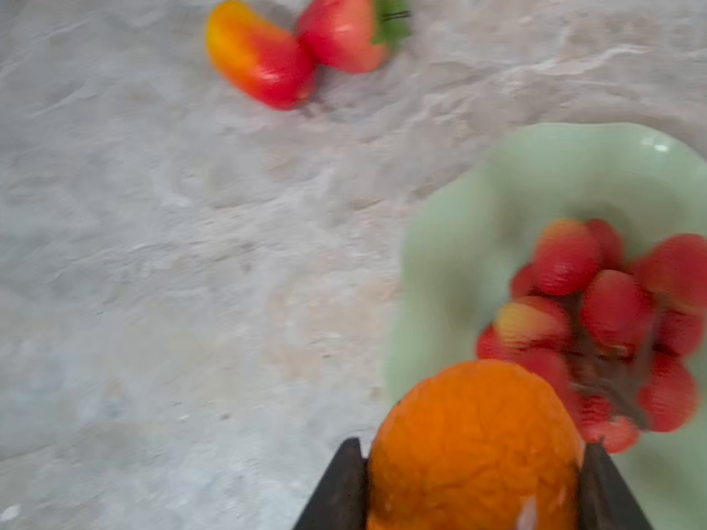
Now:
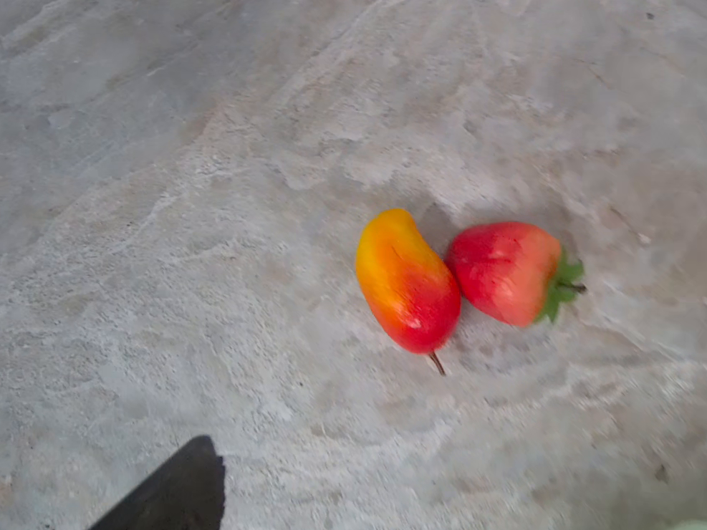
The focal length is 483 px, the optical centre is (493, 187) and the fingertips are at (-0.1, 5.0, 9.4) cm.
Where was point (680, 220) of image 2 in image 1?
out of view
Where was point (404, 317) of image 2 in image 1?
[258, 72]
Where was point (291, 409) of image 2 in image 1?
[188, 196]
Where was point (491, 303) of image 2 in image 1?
[335, 44]
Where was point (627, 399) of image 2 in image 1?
[474, 106]
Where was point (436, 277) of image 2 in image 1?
[281, 38]
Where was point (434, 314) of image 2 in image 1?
[288, 68]
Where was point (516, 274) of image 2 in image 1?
[346, 9]
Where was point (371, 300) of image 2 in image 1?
[226, 68]
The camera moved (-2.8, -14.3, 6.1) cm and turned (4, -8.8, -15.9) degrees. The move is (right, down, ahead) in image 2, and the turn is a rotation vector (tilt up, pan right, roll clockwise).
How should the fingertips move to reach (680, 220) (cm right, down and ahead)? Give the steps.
In image 1: out of view, so can't triangulate
Depth ~ 32.2 cm
Right of the camera = (x - centre x) * depth / focal length = (680 - 493) * 32.2 / 483 = 12.5 cm
Down from the camera = (y - centre y) * depth / focal length = (220 - 187) * 32.2 / 483 = 2.2 cm
From the fingertips = (right, down, depth) - fingertips = (12.5, 2.2, 32.2) - (-0.1, 5.0, 9.4) = (12.6, -2.8, 22.8) cm
Between the fingers? no
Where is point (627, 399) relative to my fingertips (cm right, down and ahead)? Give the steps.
In image 1: (474, 106)
Lens distortion: small, but non-square pixels can throw off triangulation
Depth ~ 28.7 cm
Right of the camera ~ 8.0 cm
Down from the camera ~ 11.8 cm
From the fingertips = (right, down, depth) - fingertips = (8.0, 11.8, 28.7) - (-0.1, 5.0, 9.4) = (8.1, 6.8, 19.3) cm
Between the fingers? no
